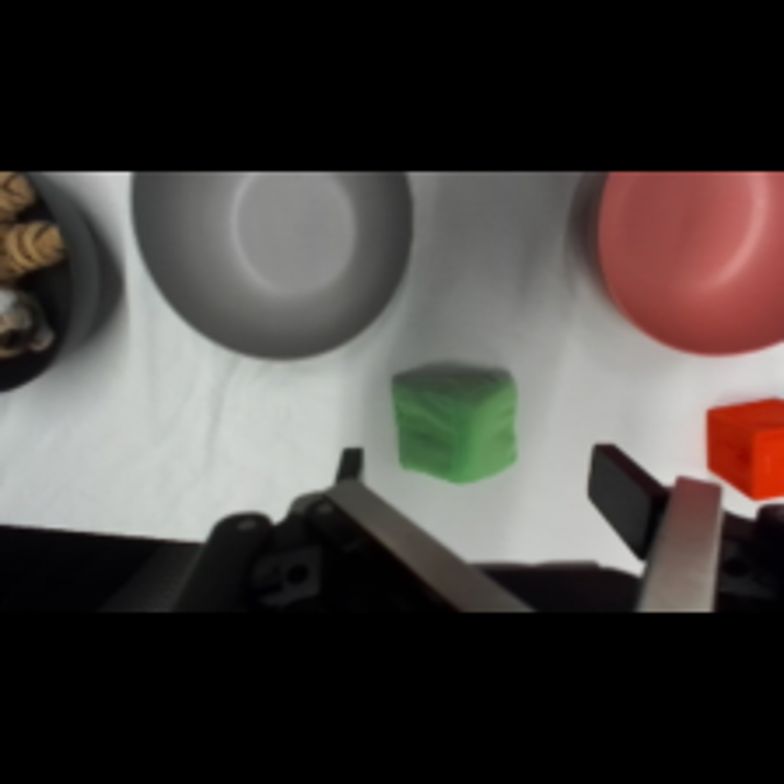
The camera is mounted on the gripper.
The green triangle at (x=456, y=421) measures 9.5 cm across.
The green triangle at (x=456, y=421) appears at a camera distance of 31.6 cm.
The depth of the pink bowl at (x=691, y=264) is 31.1 cm.
